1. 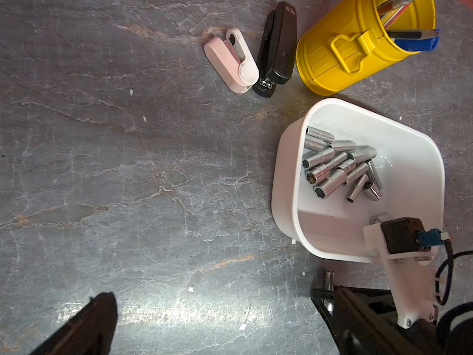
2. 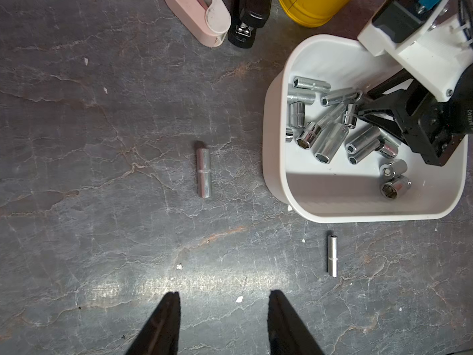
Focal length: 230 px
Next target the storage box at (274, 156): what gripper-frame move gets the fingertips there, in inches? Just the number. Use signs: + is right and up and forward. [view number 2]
(1.9, 0.2, 5.3)
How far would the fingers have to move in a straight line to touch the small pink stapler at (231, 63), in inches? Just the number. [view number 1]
9.2
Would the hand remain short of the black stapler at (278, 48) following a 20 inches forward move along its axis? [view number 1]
Nope.
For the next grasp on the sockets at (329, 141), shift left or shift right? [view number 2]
right
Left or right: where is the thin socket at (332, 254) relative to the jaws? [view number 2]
right
